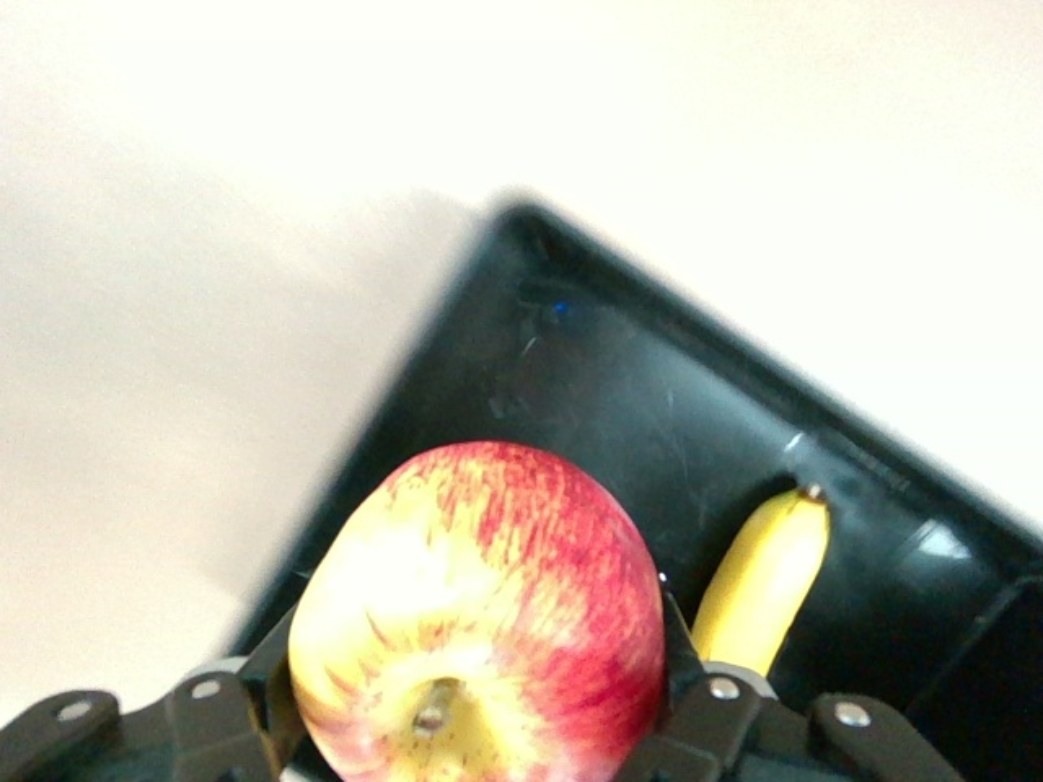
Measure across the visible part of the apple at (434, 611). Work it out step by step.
Physical span ≈ 7.0 cm
Edge pixels: (297, 611), (660, 611)
Apparent span = 660 - 297 = 363 px
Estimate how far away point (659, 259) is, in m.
0.305
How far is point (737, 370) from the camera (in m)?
0.305
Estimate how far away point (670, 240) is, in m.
0.302
